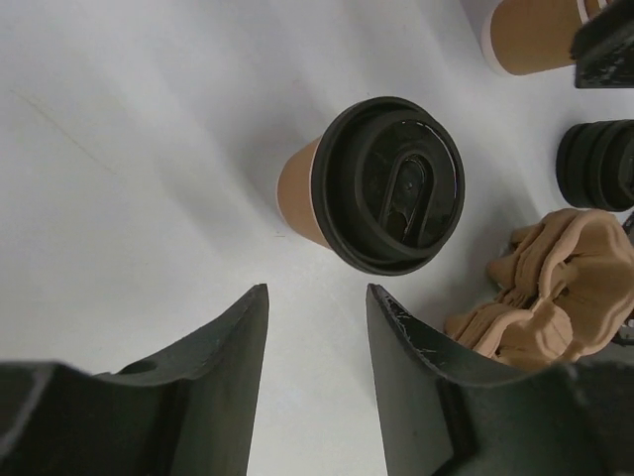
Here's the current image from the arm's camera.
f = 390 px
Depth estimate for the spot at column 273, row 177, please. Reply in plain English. Looks like 261 millimetres.
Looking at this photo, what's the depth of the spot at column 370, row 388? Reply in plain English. Roughly 309 millimetres from the viewpoint.
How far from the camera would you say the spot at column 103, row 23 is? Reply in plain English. Roughly 211 millimetres from the viewpoint.
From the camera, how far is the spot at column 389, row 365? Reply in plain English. It's about 96 millimetres away.
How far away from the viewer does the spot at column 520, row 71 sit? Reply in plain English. The spot at column 520, row 71 sits about 334 millimetres away.
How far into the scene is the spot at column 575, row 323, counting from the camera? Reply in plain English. Approximately 325 millimetres.
